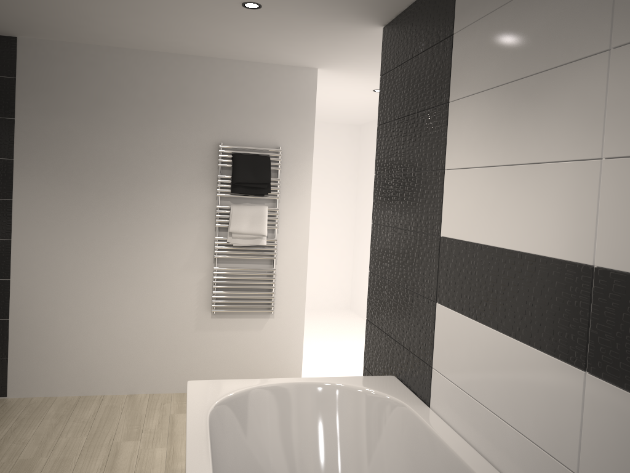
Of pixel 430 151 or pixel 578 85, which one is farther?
pixel 430 151

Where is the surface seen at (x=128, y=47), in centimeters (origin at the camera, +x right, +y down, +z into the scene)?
(-133, -122, 388)

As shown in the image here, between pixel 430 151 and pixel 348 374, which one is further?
pixel 348 374

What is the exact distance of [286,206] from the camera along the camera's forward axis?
4.24 m

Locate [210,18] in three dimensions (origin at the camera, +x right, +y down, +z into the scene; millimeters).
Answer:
(-600, -1148, 3136)

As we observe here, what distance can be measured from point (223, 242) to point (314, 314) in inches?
129

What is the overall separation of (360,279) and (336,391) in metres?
4.65

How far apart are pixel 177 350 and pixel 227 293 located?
1.86 ft

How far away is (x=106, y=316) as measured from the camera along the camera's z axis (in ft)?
13.1

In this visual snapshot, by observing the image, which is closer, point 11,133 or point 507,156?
point 507,156

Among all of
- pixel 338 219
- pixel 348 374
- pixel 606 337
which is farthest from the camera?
pixel 338 219

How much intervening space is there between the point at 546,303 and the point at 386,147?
1548mm

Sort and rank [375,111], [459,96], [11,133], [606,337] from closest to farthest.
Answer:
[606,337], [459,96], [11,133], [375,111]

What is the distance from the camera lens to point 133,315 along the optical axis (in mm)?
4025

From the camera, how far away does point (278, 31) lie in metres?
3.31

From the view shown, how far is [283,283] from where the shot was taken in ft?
14.0

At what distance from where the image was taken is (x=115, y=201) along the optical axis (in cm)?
395

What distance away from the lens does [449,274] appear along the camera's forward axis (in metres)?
2.20

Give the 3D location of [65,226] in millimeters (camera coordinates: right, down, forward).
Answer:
(-1778, 60, 3885)

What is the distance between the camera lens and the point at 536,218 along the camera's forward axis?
5.48 feet

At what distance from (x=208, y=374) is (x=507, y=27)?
3.30 metres

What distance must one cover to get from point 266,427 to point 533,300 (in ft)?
4.40

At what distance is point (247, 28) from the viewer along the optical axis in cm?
328
